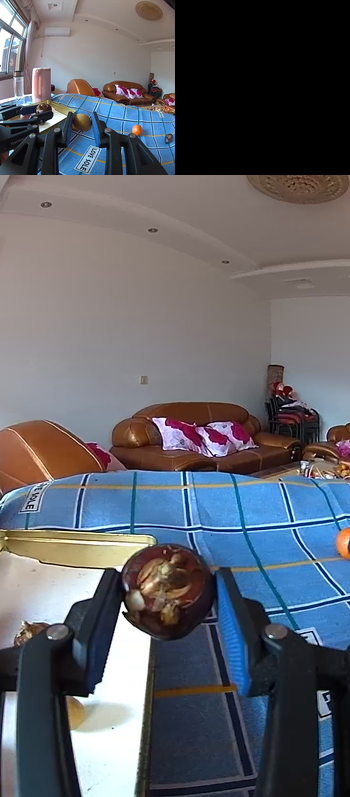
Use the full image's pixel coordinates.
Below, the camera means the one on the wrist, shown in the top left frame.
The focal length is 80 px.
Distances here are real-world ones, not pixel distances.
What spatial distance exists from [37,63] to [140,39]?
4.192 metres

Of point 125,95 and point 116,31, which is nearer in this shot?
point 125,95

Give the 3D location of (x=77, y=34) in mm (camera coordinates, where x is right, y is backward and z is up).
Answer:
(-282, -2315, 1782)

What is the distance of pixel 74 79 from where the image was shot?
1635 mm

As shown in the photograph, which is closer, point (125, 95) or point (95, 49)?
point (125, 95)

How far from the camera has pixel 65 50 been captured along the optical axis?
234.5 centimetres

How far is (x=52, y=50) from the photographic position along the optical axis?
7.330ft

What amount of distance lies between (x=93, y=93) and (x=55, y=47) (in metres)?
1.947

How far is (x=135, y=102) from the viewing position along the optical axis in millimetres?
2129

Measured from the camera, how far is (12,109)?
0.359 ft

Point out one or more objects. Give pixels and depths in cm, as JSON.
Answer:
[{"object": "yellow-brown fruit", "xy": [82, 122], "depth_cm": 10.6}]

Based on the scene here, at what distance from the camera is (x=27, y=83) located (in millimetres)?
1868

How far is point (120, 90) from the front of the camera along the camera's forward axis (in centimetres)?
234.0

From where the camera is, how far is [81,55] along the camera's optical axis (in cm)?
249.7

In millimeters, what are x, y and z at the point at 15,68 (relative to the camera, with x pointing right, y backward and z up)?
(-1935, -1560, 565)

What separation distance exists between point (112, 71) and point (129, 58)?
1048 mm

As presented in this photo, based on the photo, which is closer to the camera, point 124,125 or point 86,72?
point 124,125

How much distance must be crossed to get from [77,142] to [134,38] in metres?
4.016
